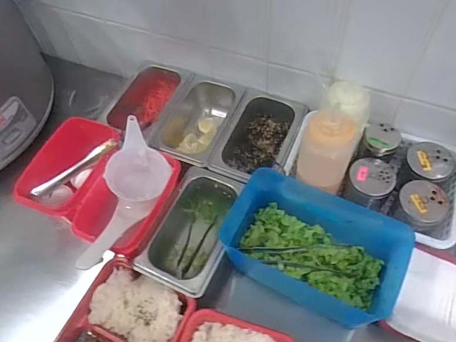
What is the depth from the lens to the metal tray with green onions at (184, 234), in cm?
57.2
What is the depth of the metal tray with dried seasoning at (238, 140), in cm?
64.0
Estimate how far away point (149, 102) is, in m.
0.656
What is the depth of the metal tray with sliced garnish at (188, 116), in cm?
66.6
